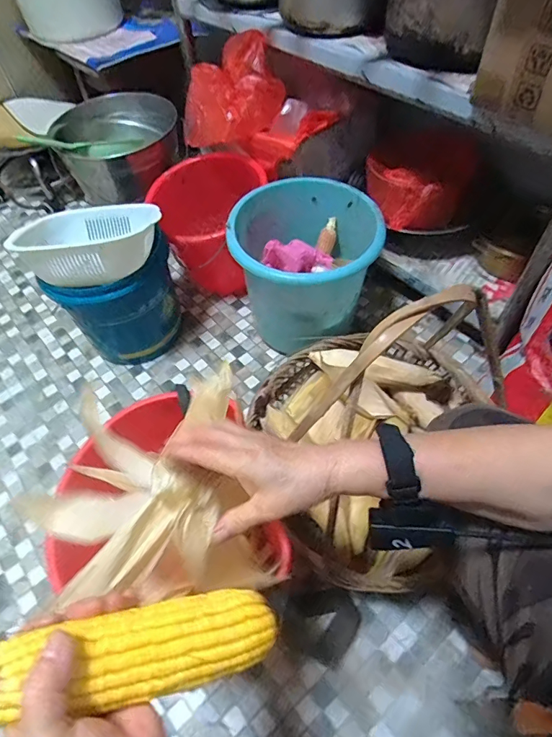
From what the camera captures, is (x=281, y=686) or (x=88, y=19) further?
(x=88, y=19)

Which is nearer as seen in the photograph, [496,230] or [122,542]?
[122,542]

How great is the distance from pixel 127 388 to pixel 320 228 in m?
0.56

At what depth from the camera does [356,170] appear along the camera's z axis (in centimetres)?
102.2

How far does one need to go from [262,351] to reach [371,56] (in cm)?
59.6

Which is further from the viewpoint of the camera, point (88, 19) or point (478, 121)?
point (88, 19)

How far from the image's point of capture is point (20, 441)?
892 millimetres

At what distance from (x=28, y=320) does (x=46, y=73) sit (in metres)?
0.78

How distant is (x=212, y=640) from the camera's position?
0.29 metres

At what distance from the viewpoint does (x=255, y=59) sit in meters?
0.85

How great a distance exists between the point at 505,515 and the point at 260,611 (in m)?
0.22

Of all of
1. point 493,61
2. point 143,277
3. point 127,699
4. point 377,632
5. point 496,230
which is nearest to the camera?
point 127,699

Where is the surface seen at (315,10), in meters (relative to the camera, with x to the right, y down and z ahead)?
(0.075, -0.671, 0.812)

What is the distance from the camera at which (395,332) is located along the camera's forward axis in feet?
1.47

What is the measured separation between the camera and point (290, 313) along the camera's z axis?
0.88 meters

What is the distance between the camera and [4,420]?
0.92 meters

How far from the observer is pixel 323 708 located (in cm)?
62.6

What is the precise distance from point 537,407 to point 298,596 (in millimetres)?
494

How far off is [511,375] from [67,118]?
44.73 inches

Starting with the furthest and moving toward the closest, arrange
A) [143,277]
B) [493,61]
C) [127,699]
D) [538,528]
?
[143,277] > [493,61] > [538,528] > [127,699]

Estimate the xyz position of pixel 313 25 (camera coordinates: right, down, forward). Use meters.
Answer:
(0.070, -0.636, 0.804)

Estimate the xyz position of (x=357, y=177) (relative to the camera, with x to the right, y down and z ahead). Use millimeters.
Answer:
(194, -455, 1033)

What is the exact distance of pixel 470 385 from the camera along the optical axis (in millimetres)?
781
